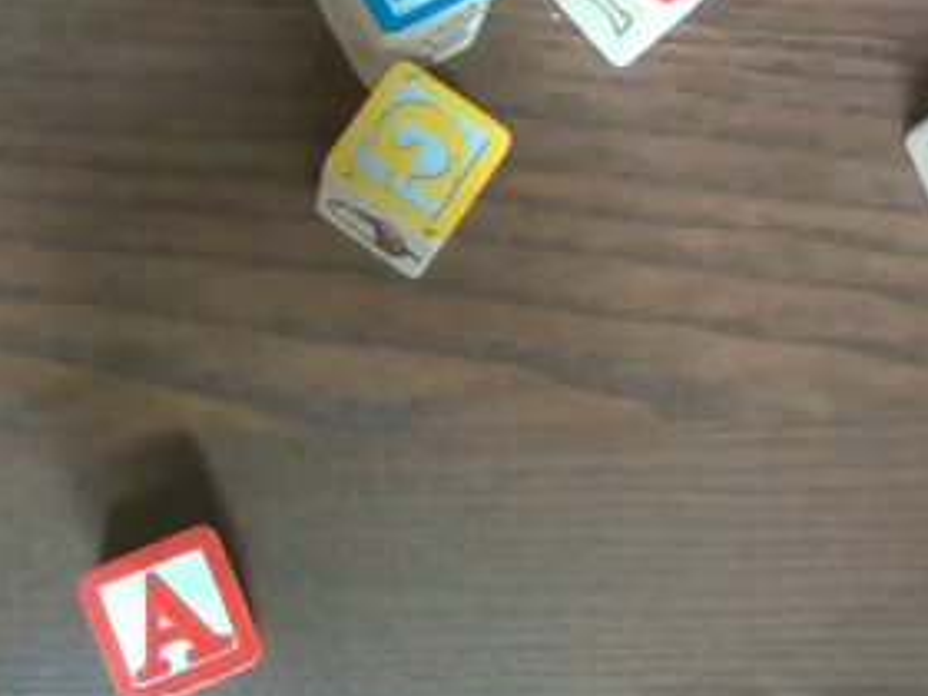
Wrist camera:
depth of the yellow-topped cube @ <419, 150> (m) ... 0.226
required jaw opening for the yellow-topped cube @ <419, 150> (m) ... 0.030
